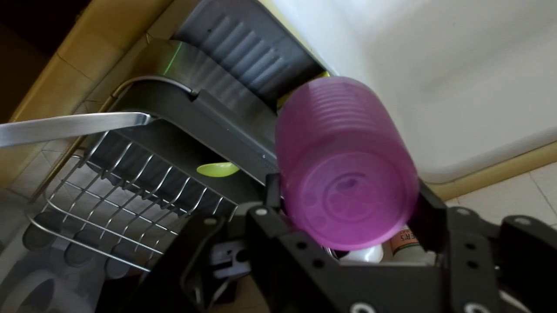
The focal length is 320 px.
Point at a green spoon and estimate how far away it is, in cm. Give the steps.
Pixel: (218, 170)
Edges: (197, 172), (238, 167)
Apparent span = √((238 − 197)² + (172 − 167)²) = 41 px
Real span ≈ 3.8 cm
Distance from the camera = focal length × real span / apparent span = 320 × 3.8 / 41 = 29.7 cm
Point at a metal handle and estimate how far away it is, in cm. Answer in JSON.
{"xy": [74, 126], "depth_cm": 22.5}
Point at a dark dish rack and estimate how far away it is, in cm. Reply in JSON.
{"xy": [208, 126], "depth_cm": 27.8}
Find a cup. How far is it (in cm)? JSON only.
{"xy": [343, 186], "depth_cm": 14.0}
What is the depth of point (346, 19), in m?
0.50
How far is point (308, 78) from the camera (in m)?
0.34
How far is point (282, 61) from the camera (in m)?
0.33
